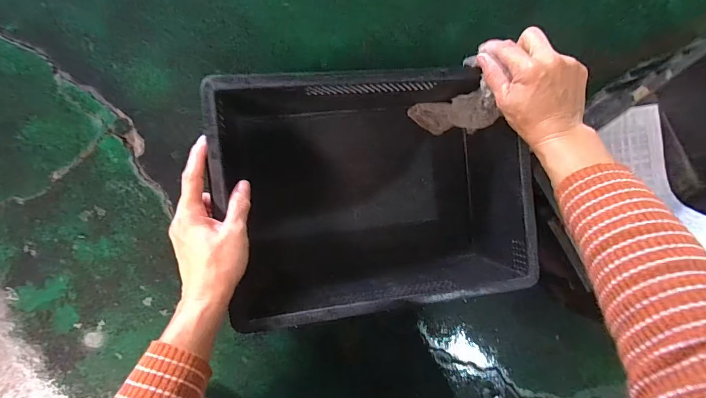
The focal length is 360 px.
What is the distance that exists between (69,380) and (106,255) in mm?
153

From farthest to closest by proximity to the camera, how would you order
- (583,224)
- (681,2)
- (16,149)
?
(681,2), (16,149), (583,224)

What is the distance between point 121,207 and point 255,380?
0.900 ft

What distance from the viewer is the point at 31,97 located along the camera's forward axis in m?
0.411

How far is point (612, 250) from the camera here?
0.258 metres

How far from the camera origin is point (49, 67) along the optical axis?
41.4cm

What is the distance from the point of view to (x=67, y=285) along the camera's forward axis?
41.9 centimetres

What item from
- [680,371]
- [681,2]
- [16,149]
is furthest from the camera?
[681,2]

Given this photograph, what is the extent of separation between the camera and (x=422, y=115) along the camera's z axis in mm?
484

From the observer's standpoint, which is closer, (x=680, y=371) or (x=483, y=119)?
(x=680, y=371)

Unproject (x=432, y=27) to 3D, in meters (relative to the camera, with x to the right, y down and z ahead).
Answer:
(0.110, -0.237, 0.496)

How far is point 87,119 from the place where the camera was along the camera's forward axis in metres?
0.421

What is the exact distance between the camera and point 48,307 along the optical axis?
0.417 m

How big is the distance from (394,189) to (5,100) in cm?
46.8

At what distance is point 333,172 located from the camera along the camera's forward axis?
466 mm

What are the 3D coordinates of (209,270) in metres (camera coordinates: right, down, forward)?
(-0.122, 0.061, 0.306)

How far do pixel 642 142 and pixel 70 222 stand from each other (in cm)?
80.6

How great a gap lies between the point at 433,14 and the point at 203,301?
0.462m

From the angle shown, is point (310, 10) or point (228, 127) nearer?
point (228, 127)

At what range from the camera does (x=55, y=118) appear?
415 millimetres

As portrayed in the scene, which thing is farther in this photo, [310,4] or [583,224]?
[310,4]

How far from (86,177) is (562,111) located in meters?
0.518

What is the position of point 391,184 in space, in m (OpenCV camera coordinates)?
(0.052, -0.020, 0.486)
